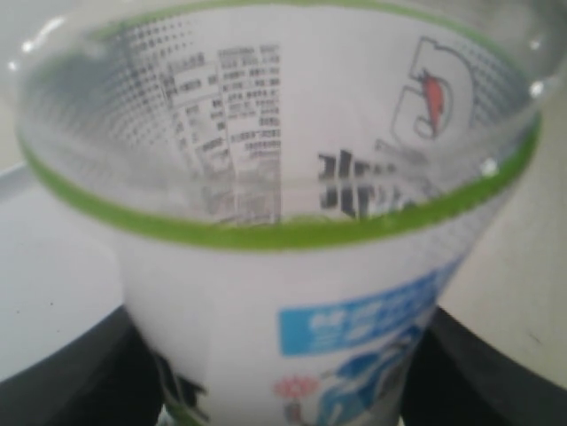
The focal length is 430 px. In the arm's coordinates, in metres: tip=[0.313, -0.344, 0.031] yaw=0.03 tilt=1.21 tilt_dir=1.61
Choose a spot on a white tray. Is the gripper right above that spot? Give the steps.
White tray: at (59, 286)
Going straight down, the gripper lands at: (289, 400)
Error right in the image ≈ -0.102 m
Error up in the image ≈ 0.052 m
Image right, in the arm's axes = (cos(yaw), sin(yaw)) = (cos(0.03), sin(0.03)) = (1.000, 0.030)
Image up, in the arm's axes = (-sin(yaw), cos(yaw)) = (-0.030, 1.000)
Move = error right * image right + error up * image up = -0.102 * (1.000, 0.030) + 0.052 * (-0.030, 1.000) = (-0.104, 0.049) m
Target = tip + move = (0.313, -0.344) + (-0.104, 0.049) = (0.209, -0.295) m
Length of the move = sqrt((-0.104)^2 + 0.049^2) = 0.115 m
Lined up (within 0.02 m)? 0.115 >= 0.02, so no
